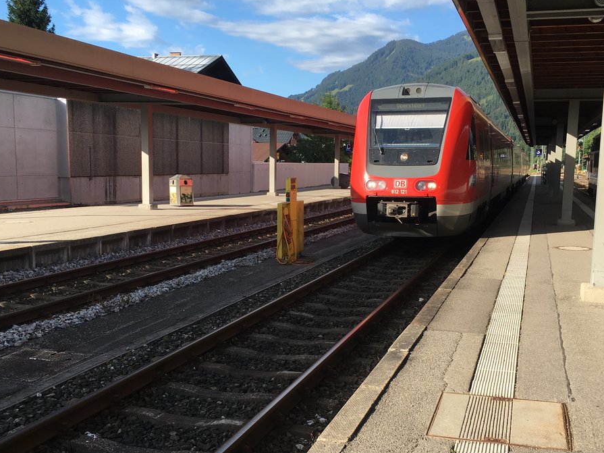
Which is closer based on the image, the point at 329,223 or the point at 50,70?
the point at 50,70

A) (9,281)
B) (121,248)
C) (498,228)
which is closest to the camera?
(9,281)

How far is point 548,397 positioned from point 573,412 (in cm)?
26

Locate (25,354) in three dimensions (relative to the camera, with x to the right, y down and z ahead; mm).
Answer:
(-2758, 1280, 6094)

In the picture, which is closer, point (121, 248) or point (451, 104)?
point (451, 104)

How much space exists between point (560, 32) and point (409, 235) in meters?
4.29

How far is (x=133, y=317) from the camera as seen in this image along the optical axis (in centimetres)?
752

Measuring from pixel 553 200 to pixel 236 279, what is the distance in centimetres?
1790

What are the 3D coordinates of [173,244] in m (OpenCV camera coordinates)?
(-2.90, 0.42, 13.66)

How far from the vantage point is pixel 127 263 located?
10.8 meters

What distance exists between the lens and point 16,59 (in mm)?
11657

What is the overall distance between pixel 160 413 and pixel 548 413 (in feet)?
8.95

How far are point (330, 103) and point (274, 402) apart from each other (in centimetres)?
7032

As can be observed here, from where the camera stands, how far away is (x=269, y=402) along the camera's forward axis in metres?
4.57

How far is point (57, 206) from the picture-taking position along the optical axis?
20.4 meters

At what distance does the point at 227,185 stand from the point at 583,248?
2157cm

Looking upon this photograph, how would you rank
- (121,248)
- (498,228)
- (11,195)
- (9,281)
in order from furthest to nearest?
(11,195) > (498,228) > (121,248) > (9,281)

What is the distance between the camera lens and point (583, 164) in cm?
7132

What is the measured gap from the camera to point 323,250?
511 inches

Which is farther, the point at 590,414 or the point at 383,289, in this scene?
the point at 383,289

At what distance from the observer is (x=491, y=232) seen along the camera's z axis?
14.2 meters

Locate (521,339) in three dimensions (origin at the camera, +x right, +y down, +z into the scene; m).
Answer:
(2.02, 1.05, 5.40)

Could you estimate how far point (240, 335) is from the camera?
6.33m
